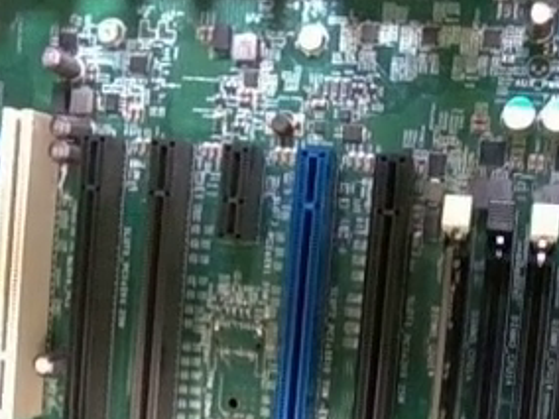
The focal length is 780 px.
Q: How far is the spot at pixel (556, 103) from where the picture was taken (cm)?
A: 18.3 centimetres
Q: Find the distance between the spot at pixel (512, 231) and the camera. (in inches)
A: 6.9 inches
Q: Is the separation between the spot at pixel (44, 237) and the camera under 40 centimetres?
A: yes
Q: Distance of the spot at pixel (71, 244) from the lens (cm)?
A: 22.8 centimetres
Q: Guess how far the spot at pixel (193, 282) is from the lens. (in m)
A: 0.217 metres
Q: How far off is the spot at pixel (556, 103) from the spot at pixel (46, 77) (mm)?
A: 142 millimetres
